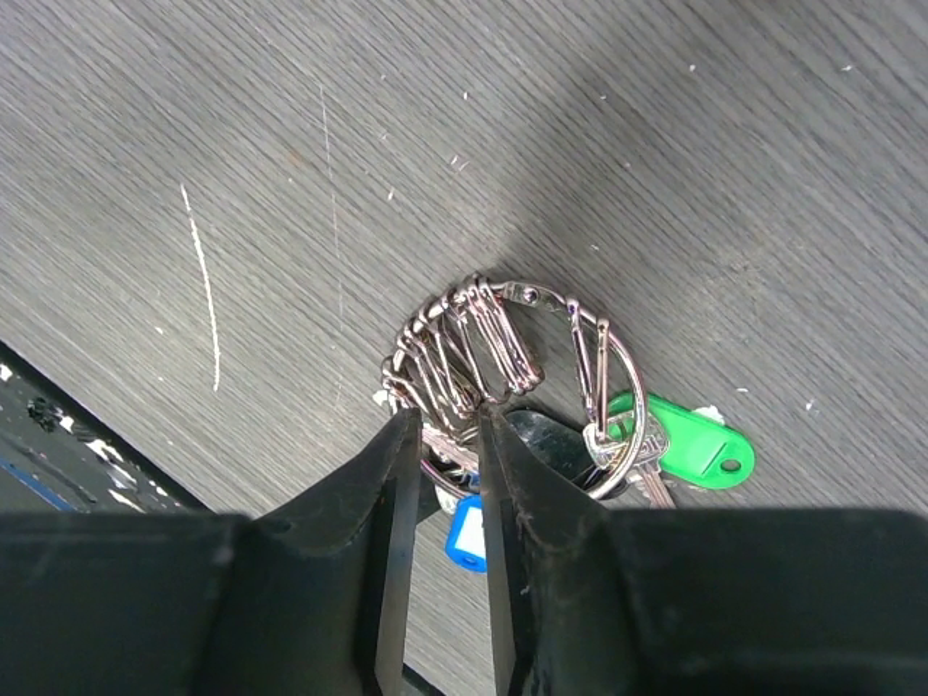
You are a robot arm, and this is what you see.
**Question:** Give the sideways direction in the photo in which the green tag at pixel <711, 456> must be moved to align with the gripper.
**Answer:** Left.

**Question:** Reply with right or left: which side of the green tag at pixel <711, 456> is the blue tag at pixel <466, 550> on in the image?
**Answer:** Left.

